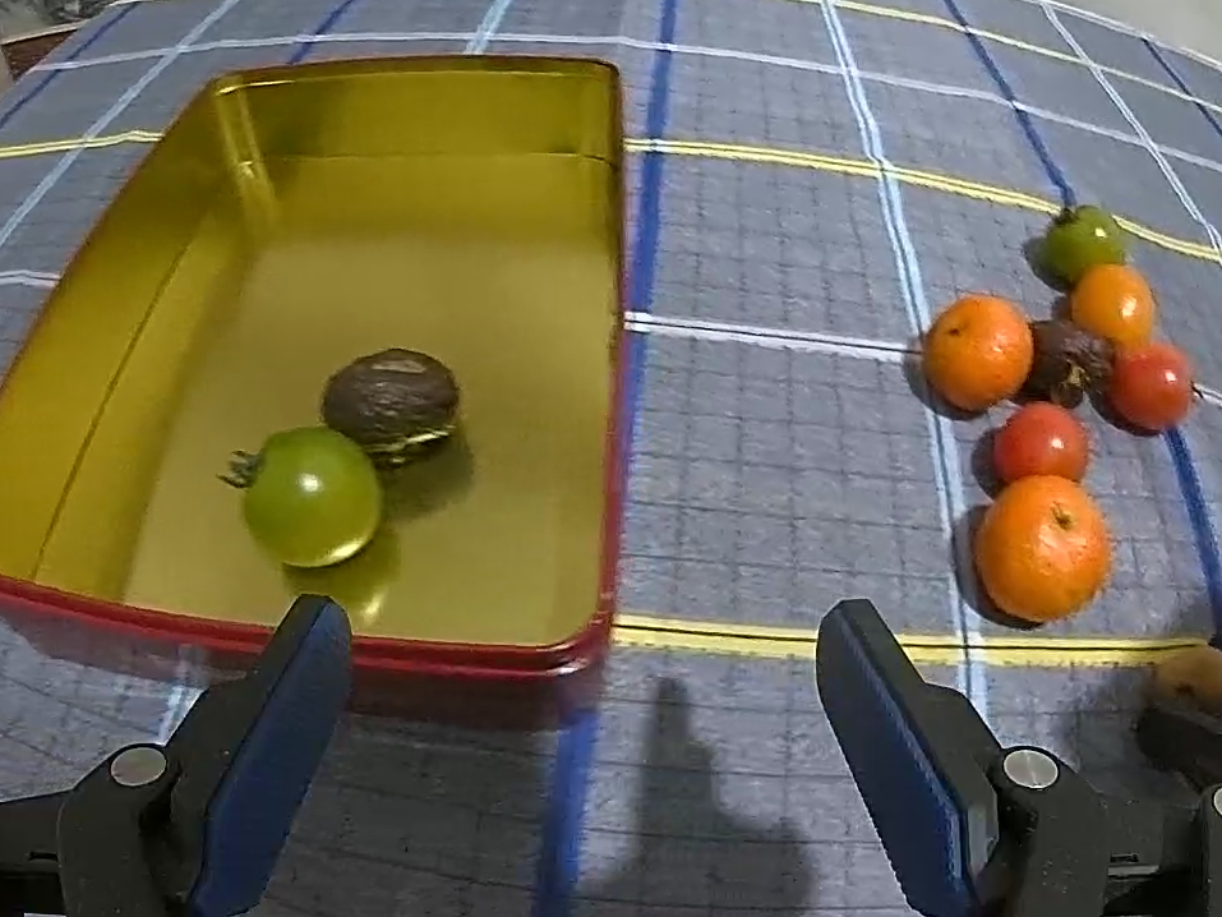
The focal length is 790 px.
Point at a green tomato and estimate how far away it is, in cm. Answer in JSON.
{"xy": [310, 488], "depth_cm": 18.6}
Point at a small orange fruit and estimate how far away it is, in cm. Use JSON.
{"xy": [1041, 539], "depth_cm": 17.8}
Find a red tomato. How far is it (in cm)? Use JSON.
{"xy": [1041, 441], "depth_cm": 20.4}
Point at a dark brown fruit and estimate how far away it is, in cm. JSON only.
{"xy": [1070, 360], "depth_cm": 22.3}
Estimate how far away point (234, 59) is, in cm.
40.5
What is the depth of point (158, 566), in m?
0.20
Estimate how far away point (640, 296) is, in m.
0.27
